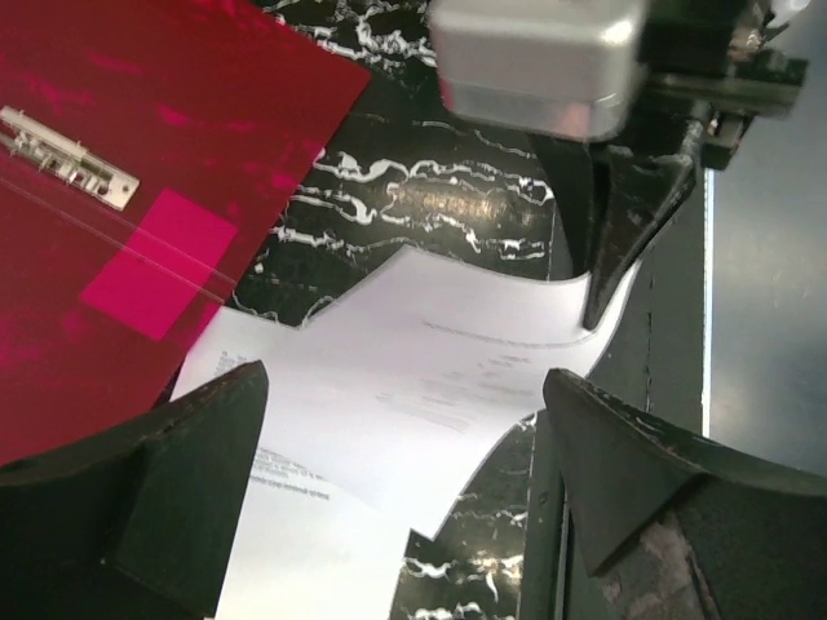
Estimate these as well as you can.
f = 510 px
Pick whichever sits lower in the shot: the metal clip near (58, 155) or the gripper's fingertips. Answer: the gripper's fingertips
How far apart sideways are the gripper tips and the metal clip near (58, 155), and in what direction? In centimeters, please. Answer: left: 29.0 cm
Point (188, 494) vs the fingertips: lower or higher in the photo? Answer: lower
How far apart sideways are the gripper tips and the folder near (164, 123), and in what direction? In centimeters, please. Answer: left: 21.6 cm
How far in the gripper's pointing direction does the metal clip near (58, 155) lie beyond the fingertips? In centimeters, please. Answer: 27.8 cm
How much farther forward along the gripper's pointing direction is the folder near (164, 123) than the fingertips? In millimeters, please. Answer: 320 mm
